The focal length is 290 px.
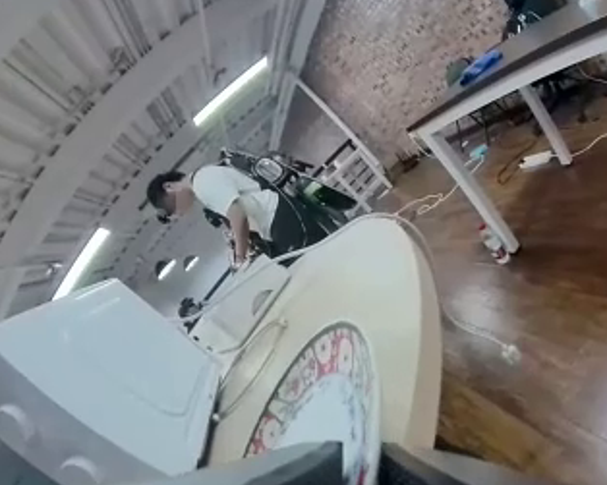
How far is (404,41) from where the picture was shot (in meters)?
2.764

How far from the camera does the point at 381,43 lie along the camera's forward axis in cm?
301.8

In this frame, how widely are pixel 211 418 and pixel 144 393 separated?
0.103 m

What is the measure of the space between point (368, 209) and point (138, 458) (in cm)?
392.1

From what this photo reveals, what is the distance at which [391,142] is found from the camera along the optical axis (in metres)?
4.267

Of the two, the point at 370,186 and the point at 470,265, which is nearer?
the point at 470,265

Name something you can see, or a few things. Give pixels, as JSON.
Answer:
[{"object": "plate", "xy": [312, 387]}]

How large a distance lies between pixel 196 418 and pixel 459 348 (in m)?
1.034

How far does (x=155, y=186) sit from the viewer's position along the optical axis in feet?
5.397

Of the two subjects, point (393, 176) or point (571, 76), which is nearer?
point (571, 76)

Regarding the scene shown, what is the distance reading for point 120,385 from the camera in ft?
0.897

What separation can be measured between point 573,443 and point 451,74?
122.96 inches

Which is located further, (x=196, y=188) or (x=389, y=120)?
(x=389, y=120)

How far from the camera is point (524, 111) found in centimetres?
215.8

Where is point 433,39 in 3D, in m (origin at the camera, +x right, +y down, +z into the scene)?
(1.147, -2.030, 2.473)

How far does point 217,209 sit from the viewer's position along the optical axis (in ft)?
5.189

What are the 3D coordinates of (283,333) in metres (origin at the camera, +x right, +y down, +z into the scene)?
(-0.031, 0.125, 0.397)

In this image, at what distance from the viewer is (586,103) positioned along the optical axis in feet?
4.643
